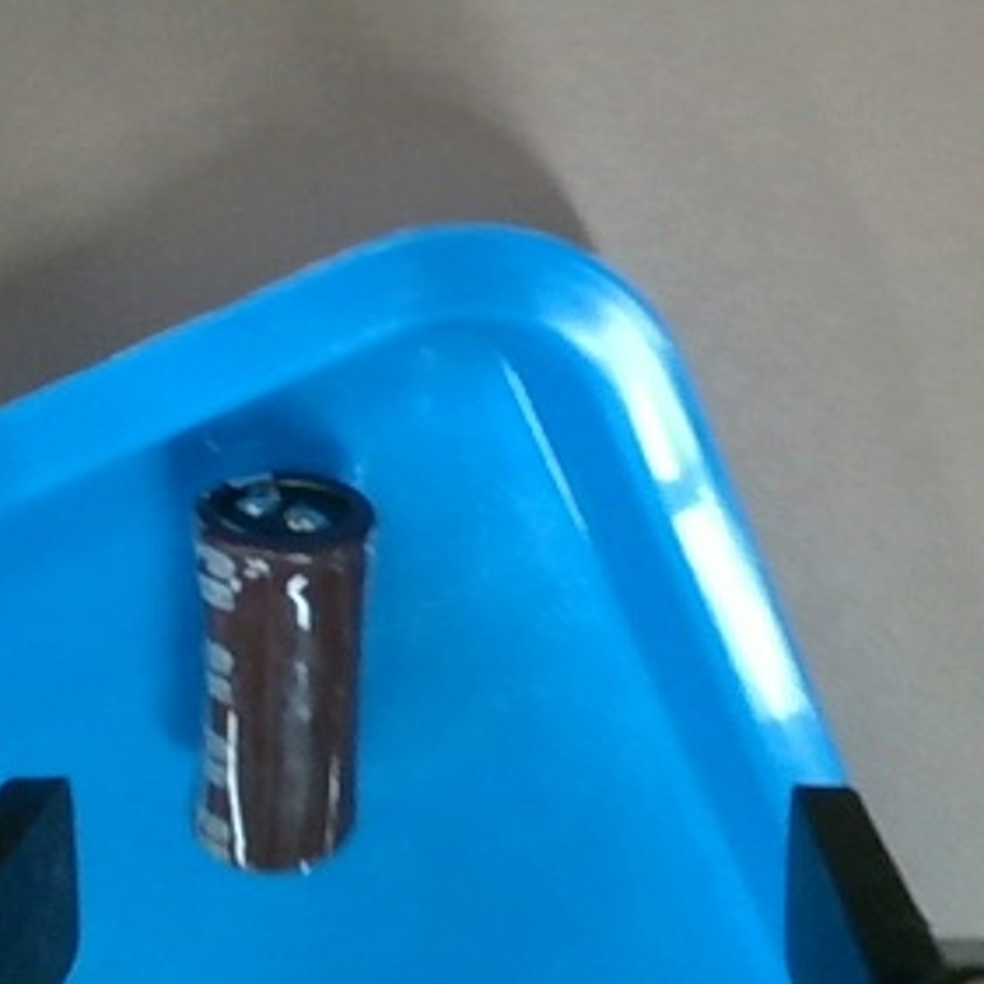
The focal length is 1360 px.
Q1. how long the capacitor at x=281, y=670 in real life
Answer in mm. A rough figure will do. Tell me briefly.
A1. Approximately 68 millimetres.

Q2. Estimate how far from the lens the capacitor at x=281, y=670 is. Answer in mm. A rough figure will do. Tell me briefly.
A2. 214 millimetres from the camera.

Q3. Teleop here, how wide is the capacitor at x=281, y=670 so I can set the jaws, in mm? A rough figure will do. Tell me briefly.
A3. The capacitor at x=281, y=670: about 24 millimetres.

